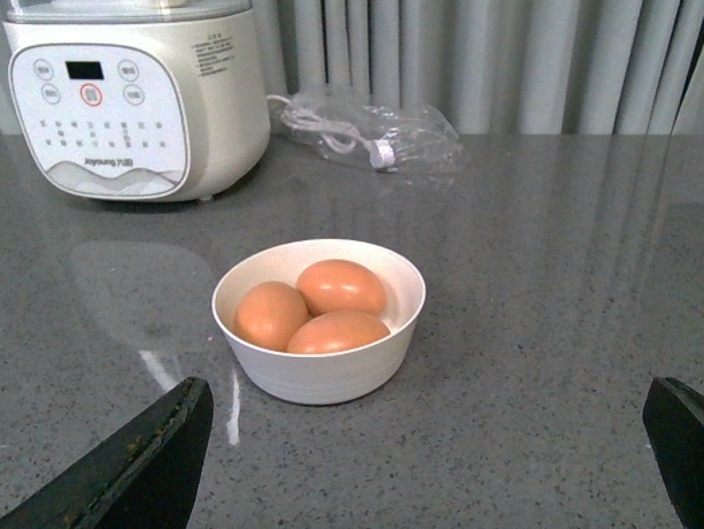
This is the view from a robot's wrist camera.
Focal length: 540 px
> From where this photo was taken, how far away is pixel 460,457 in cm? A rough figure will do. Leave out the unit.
25
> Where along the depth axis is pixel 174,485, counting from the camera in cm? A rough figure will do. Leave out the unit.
9
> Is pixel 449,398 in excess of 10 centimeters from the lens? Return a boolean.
True
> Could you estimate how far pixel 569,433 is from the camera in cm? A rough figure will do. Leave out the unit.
26
